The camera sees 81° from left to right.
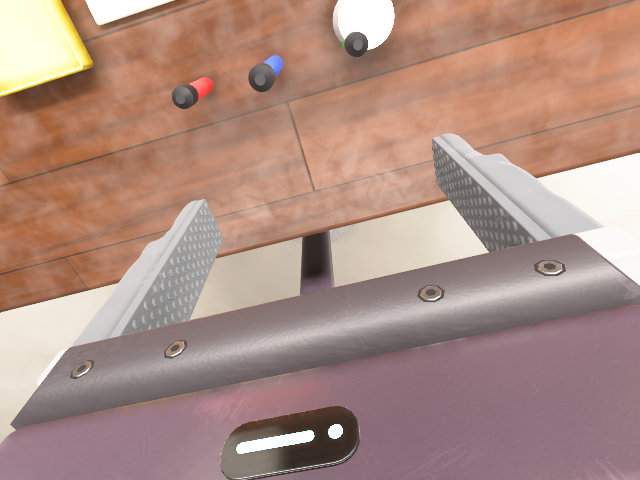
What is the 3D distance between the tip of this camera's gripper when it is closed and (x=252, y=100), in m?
0.39

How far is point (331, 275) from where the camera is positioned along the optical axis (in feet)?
3.48

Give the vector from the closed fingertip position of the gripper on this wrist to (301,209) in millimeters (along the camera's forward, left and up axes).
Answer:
(424, 30, 26)

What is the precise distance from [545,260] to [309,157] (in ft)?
1.70

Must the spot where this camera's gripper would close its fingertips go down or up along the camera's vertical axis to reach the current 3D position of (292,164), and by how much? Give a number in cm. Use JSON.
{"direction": "up", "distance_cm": 9.1}

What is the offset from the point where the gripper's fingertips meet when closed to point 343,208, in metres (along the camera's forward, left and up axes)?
(0.424, -0.038, 0.027)

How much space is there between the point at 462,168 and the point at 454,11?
0.45 m

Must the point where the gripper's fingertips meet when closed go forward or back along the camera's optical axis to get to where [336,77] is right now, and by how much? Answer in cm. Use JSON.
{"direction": "forward", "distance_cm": 32.7}

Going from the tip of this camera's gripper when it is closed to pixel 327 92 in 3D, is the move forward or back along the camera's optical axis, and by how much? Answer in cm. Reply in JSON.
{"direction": "forward", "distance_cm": 33.7}

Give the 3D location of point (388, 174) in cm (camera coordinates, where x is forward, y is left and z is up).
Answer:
(58.2, -10.6, 10.1)

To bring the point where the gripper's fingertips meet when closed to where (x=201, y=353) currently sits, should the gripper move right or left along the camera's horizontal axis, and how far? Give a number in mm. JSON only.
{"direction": "left", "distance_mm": 23}

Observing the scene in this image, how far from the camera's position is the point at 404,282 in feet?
0.24

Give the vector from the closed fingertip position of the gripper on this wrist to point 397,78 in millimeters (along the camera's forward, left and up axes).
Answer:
(330, -106, 197)

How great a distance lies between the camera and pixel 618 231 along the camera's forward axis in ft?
0.27

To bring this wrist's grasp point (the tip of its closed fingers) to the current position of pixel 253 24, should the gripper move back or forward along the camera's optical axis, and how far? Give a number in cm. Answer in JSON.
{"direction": "forward", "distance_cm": 29.4}

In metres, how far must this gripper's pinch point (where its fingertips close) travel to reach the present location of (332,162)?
0.40

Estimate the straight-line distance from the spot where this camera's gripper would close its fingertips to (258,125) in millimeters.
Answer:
394

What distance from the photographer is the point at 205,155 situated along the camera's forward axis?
0.56 metres

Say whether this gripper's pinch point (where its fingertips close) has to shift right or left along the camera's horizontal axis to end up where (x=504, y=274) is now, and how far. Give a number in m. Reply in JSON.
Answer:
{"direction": "right", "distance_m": 0.033}

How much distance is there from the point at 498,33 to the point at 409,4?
0.12 m
